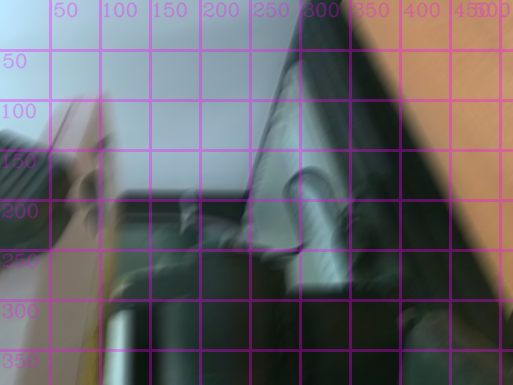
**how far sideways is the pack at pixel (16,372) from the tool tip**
2.2cm left

